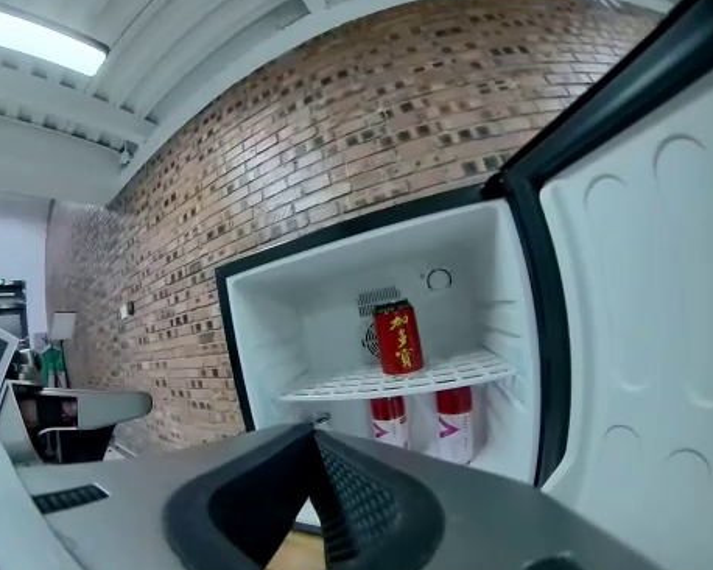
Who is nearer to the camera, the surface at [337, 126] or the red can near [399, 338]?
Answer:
The red can near [399, 338].
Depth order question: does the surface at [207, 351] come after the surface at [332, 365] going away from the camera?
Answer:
Yes.
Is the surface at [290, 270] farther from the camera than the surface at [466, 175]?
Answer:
No.
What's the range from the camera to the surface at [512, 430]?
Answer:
10.7 in.
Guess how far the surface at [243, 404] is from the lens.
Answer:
12.1 in.
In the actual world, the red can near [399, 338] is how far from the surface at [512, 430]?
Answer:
8.4 in.
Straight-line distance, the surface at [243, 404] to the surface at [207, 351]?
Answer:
34.3 in.
